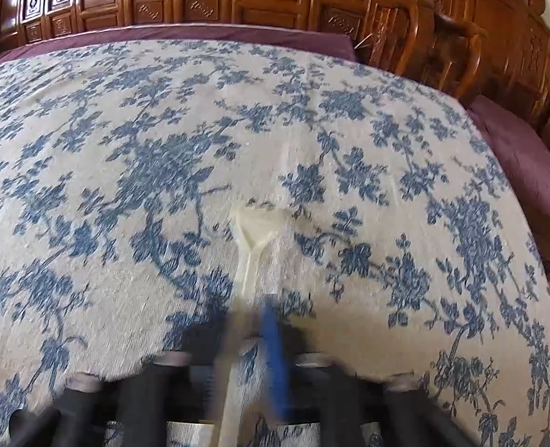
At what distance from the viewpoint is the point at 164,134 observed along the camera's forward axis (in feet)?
0.662

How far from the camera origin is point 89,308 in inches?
4.54

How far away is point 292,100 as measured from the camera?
0.256 m

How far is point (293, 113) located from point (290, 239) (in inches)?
5.26

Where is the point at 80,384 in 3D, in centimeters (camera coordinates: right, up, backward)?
(-5.1, -4.4, -5.6)

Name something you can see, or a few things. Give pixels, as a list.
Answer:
- purple undercloth (528,160)

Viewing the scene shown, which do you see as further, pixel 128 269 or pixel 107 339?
pixel 128 269

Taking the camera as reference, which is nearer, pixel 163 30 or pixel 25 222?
pixel 25 222

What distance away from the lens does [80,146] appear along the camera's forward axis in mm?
186

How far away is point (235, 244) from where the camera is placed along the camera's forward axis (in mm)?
150

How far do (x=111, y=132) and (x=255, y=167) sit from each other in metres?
0.123

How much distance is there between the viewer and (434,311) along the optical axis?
13.9 cm

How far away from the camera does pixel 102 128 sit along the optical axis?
7.96 inches

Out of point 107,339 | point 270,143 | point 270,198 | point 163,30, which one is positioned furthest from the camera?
point 163,30

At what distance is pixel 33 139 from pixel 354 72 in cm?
37.6

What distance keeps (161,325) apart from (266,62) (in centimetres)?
31.4

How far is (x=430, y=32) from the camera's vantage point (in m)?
0.344

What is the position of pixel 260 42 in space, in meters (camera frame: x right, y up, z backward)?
(-0.026, 0.496, -0.684)
